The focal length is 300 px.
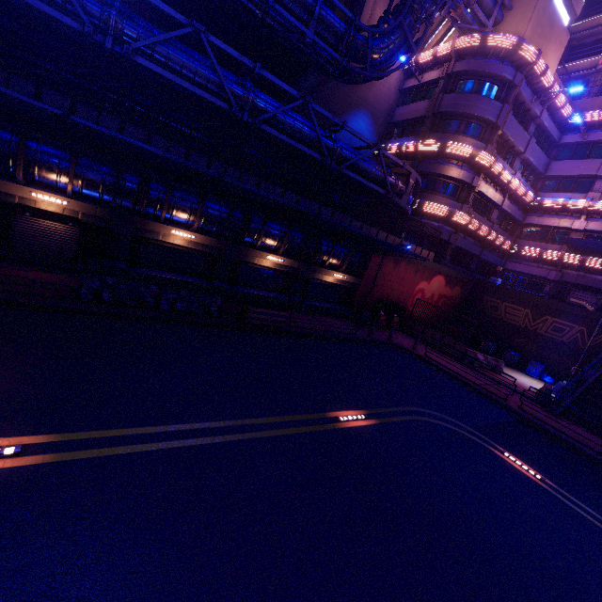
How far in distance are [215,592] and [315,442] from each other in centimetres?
384

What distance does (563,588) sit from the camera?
5.55 metres

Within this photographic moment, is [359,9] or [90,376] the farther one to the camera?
[359,9]

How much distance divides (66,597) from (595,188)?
38739 mm

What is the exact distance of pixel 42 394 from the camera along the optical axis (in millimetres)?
6129

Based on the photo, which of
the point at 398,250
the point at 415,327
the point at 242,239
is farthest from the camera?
the point at 415,327

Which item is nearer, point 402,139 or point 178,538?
point 178,538

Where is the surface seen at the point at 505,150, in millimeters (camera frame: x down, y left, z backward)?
(-13022, -17757, -26125)

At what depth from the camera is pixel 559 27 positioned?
80.3ft

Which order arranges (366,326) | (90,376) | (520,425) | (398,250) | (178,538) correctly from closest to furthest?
(178,538) → (90,376) → (520,425) → (398,250) → (366,326)

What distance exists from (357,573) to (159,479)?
352cm

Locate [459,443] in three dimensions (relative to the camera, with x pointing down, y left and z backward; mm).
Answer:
(4557, -5068, -9625)

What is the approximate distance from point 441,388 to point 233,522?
485 inches

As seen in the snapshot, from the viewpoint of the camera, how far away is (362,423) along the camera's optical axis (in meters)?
8.93

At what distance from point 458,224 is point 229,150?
766 inches

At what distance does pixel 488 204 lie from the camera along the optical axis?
89.1 ft

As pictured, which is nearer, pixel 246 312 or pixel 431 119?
pixel 246 312

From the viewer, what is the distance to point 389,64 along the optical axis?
66.6 ft

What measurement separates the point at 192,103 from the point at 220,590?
1581cm

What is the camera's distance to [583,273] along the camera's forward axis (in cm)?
2592

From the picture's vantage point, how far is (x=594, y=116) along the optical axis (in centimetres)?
2634

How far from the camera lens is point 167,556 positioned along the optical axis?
13.3 feet

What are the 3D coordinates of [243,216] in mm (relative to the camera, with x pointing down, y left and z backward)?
(-4492, 3087, -16062)
